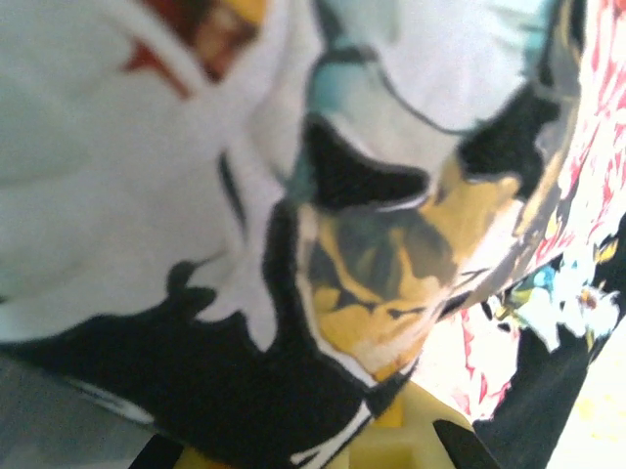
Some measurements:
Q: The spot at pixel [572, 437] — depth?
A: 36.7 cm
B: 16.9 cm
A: A: 36.7 cm
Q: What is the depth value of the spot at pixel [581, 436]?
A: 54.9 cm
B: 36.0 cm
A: B: 36.0 cm
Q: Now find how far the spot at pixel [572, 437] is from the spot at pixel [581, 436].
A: 0.9 cm.
